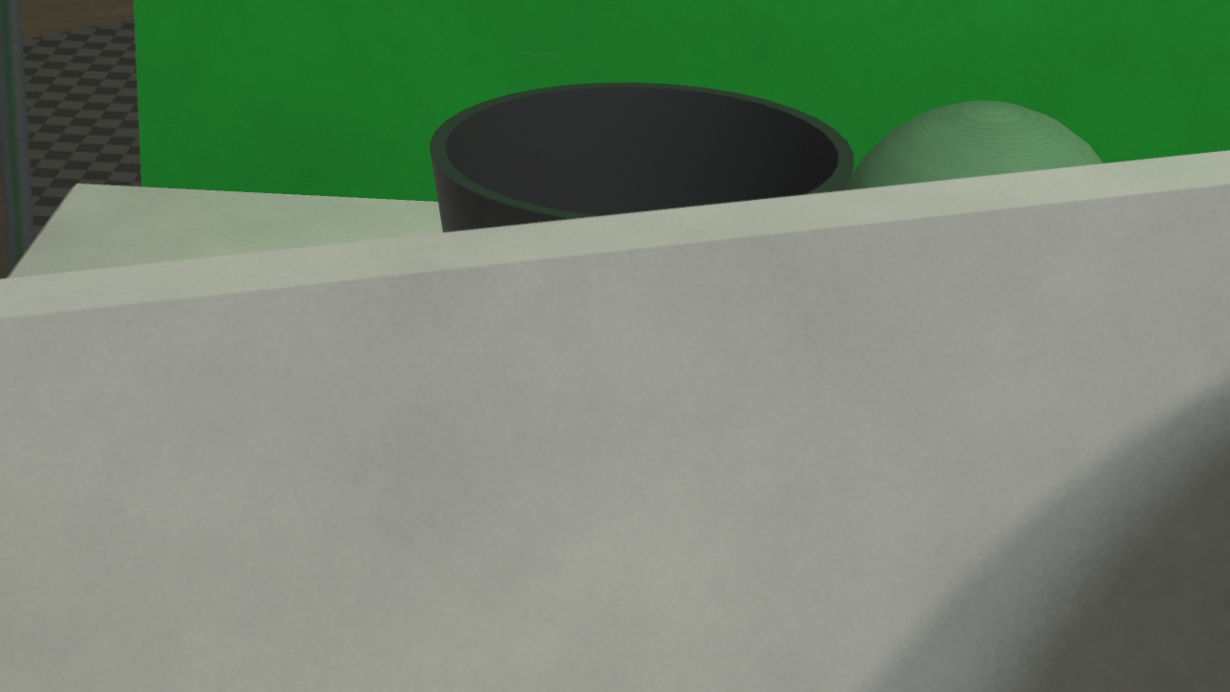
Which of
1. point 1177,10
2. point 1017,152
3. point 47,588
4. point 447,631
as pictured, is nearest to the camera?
point 47,588

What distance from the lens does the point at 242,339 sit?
366 mm

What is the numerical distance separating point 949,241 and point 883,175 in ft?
0.679

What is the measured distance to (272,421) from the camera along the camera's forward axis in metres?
0.373

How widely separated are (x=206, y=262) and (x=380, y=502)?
4.1cm

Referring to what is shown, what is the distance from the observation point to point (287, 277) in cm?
36.9

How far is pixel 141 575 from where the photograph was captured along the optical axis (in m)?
0.375

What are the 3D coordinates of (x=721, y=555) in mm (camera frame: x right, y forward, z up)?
(15, 406, -30)

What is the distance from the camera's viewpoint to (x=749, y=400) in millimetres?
398

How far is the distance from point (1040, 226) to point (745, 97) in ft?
0.554

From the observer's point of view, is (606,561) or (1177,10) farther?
(1177,10)

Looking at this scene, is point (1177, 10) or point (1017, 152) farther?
point (1177, 10)

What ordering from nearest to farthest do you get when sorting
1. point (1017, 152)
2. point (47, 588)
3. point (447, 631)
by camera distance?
1. point (47, 588)
2. point (447, 631)
3. point (1017, 152)

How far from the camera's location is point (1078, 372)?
16.38 inches

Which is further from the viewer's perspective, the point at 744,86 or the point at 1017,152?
the point at 744,86

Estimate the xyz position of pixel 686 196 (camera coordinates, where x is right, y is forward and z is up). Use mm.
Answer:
(15, 574, 31)

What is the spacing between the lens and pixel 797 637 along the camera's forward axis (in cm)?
41.7

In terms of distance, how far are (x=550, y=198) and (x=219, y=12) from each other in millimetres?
306

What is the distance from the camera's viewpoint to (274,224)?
2.361 feet

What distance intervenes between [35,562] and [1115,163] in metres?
0.170

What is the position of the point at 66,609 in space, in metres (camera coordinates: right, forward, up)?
(-0.073, 0.373, -0.035)

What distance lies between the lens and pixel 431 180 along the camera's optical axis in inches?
34.04

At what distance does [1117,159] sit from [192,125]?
11.17 inches
